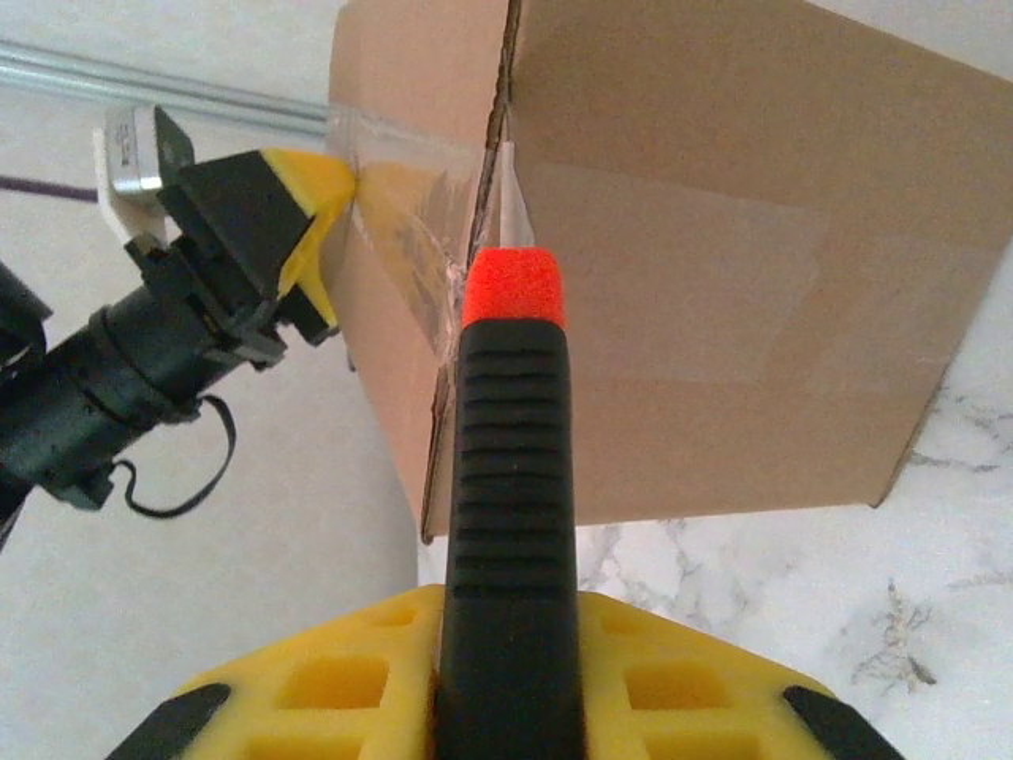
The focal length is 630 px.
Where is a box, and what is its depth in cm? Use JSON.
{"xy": [765, 189], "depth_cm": 13.6}
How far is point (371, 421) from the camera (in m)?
0.798
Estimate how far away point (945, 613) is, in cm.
19.5
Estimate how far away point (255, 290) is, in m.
0.252
